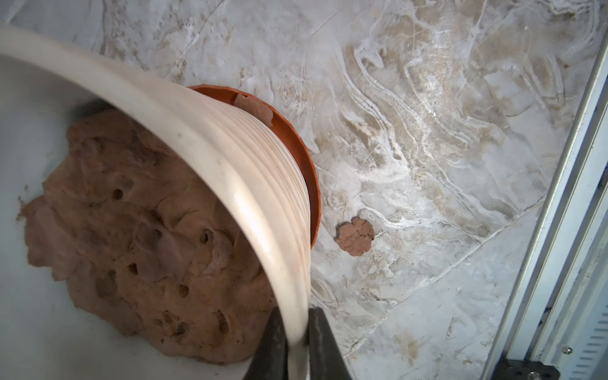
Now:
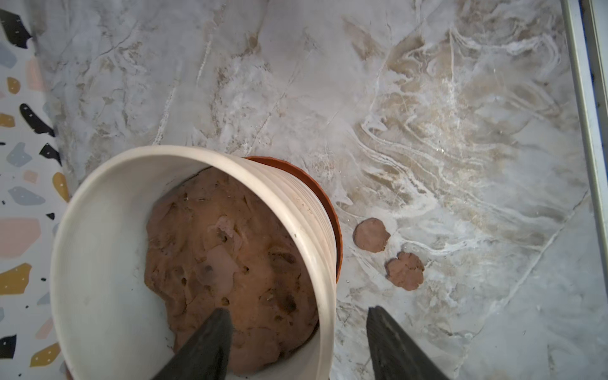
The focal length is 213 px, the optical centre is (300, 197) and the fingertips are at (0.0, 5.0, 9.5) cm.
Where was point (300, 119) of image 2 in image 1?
[275, 12]
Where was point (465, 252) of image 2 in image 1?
[417, 230]
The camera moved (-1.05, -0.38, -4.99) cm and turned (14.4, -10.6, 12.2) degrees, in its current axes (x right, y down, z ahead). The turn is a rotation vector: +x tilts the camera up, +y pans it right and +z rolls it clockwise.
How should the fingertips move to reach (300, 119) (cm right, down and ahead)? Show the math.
Same point in image 1: (275, 12)
Lens distortion: small, but non-square pixels can throw off triangulation
Depth ~ 27.9 cm
Right of the camera ~ 0.0 cm
Down from the camera ~ -9.6 cm
Offset = (right, down, depth) - fingertips = (0.0, -9.6, 27.9) - (0.0, 5.0, 9.5) = (0.0, -14.6, 18.4) cm
Between the fingers? no
